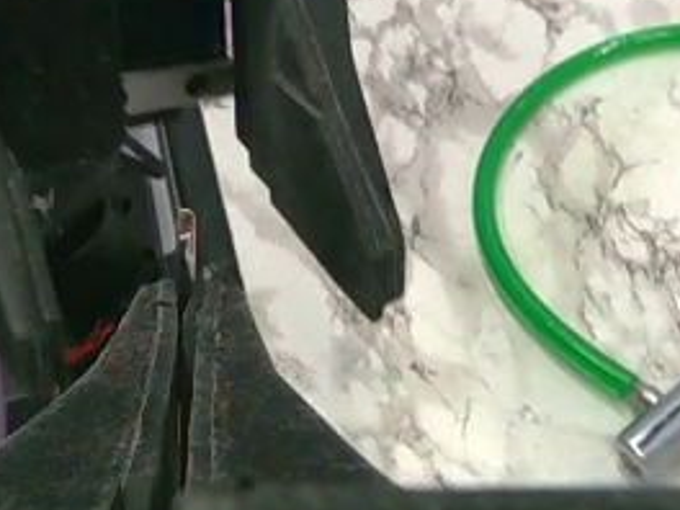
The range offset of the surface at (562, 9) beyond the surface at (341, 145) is 45 cm.
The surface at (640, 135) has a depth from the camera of 54 cm.
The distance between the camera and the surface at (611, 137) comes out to 55 cm.
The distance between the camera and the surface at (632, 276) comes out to 49 cm.
